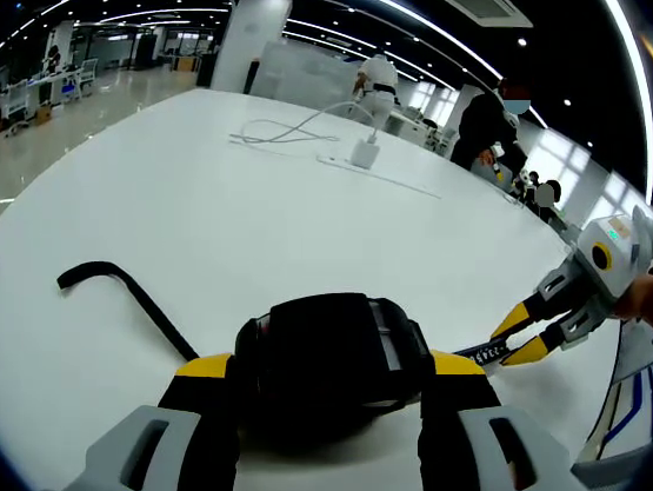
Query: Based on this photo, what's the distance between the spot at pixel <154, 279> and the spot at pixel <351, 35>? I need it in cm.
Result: 658.8
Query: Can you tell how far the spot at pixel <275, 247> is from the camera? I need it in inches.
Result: 9.1
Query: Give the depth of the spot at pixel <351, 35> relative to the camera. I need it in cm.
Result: 436.0
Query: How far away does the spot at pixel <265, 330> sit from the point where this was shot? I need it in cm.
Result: 8.5
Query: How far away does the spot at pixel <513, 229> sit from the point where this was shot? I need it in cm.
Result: 63.4
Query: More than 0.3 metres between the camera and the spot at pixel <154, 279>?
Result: no
